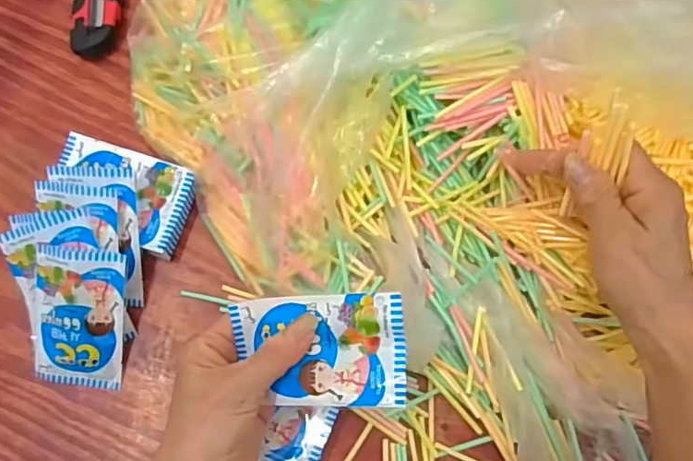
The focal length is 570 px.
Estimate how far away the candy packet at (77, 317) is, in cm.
41.6
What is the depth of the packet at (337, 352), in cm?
32.8
